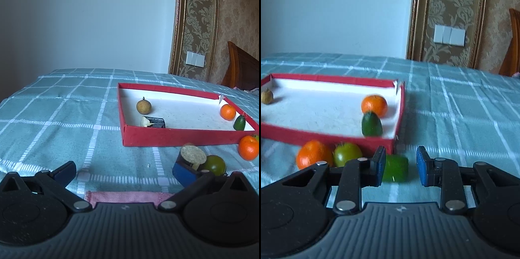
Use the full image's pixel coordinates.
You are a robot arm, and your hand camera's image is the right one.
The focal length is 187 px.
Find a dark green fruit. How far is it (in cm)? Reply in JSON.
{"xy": [371, 124], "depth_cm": 25.6}
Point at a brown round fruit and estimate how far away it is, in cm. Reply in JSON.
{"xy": [266, 97], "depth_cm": 29.9}
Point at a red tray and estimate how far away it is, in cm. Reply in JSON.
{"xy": [310, 133], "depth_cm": 20.8}
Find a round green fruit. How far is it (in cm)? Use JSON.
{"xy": [347, 153], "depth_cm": 19.4}
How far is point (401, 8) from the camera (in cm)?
85.5
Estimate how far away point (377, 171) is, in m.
0.096
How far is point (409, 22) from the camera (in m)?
0.816
